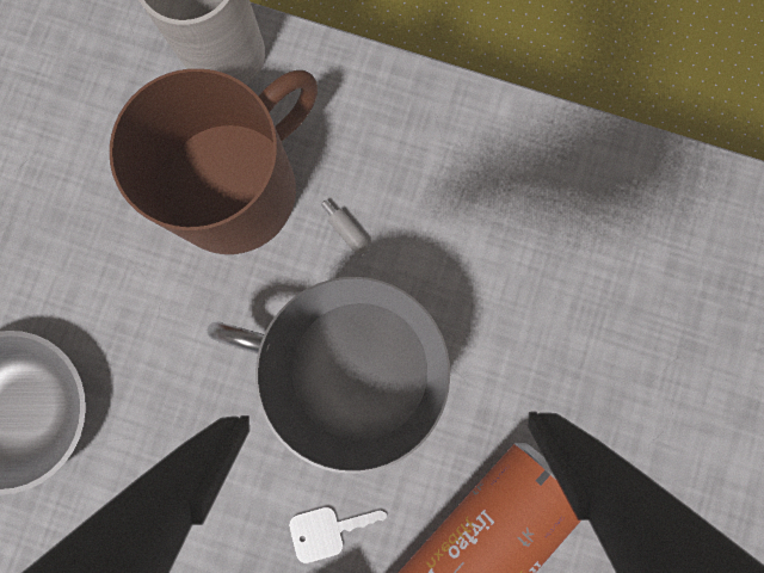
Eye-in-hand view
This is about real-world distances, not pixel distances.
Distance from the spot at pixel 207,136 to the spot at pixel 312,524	249 millimeters
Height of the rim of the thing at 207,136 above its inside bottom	72 millimeters
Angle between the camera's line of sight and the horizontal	83 degrees
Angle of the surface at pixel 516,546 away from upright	85 degrees
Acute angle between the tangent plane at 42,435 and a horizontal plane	1 degree
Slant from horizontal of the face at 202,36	90 degrees
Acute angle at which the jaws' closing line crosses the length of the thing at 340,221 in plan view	51 degrees
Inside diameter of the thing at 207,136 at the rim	83 millimeters
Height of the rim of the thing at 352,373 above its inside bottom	87 millimeters
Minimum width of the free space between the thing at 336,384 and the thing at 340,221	28 millimeters
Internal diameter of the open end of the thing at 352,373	90 millimeters
